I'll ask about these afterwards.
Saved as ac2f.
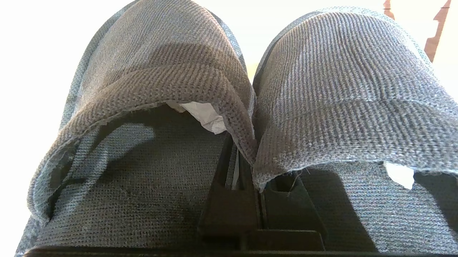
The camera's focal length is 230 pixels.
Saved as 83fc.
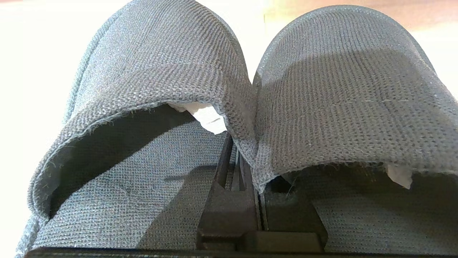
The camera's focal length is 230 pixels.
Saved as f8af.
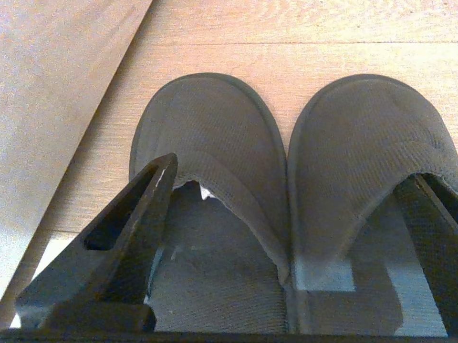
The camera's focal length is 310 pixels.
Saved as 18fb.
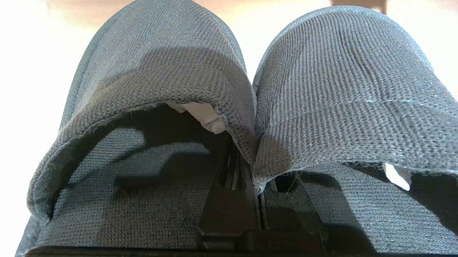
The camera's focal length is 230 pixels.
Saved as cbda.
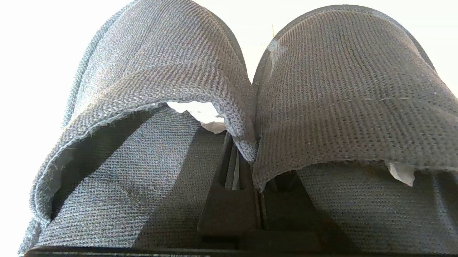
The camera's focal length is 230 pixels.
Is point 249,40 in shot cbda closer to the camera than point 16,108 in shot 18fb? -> yes
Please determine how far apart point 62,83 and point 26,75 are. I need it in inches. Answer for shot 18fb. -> around 3.7 inches
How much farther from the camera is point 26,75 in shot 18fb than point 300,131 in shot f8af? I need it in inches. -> 14.9 inches
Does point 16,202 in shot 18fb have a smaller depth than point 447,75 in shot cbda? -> no
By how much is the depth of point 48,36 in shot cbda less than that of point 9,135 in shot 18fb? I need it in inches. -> 5.3 inches
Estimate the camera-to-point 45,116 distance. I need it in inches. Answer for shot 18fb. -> around 23.2 inches
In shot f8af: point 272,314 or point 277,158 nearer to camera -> point 272,314
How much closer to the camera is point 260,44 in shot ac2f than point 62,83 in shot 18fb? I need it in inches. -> 6.3 inches
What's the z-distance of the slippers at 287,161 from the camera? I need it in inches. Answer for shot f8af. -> around 8.1 inches
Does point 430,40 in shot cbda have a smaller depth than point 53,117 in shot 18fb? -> yes
